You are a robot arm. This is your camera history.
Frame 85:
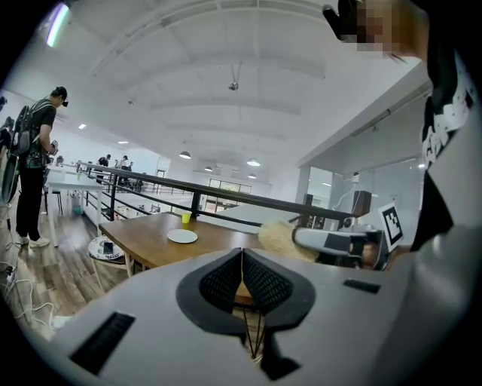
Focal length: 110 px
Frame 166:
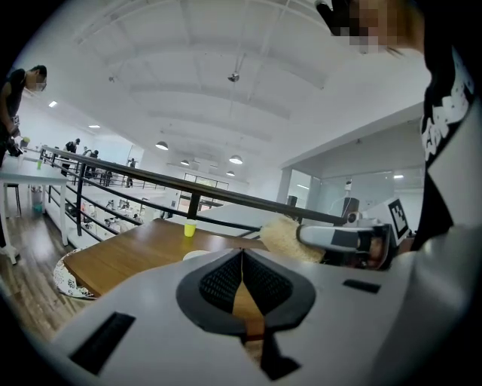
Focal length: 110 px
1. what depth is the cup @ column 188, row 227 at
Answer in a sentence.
The cup @ column 188, row 227 lies at roughly 0.55 metres from the camera.
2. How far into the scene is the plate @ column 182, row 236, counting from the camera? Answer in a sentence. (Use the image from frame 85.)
Along the camera's viewing axis, the plate @ column 182, row 236 is 0.54 metres out.
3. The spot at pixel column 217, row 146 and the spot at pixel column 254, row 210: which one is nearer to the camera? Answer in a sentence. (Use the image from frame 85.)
For the spot at pixel column 217, row 146 versus the spot at pixel column 254, row 210, closer to the camera is the spot at pixel column 254, row 210.
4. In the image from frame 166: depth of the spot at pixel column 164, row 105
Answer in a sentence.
From the lens, the spot at pixel column 164, row 105 is about 3.01 metres away.
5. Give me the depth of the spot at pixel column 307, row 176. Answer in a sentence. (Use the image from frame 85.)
Relative to the camera, the spot at pixel column 307, row 176 sits at a depth of 3.16 metres.
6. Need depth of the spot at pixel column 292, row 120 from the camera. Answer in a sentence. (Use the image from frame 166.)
The camera is separated from the spot at pixel column 292, row 120 by 2.84 metres.
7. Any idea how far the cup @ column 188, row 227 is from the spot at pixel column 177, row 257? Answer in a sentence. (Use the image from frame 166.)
Measured in 3D, the distance from the cup @ column 188, row 227 to the spot at pixel column 177, row 257 is 0.20 metres.
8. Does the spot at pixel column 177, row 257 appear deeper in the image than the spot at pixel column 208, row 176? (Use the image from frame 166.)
no
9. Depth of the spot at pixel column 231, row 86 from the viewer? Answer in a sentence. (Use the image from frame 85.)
The spot at pixel column 231, row 86 is at a depth of 1.62 metres.
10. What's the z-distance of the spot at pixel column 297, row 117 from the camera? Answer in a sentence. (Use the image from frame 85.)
From where the picture was taken, the spot at pixel column 297, row 117 is about 2.84 metres away.
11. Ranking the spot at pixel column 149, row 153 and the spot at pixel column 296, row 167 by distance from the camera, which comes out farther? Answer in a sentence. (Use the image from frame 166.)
Of the spot at pixel column 149, row 153 and the spot at pixel column 296, row 167, the more distant from the viewpoint is the spot at pixel column 149, row 153.
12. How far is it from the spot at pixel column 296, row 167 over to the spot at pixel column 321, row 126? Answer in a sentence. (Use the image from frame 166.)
The spot at pixel column 296, row 167 and the spot at pixel column 321, row 126 are 1.85 metres apart.
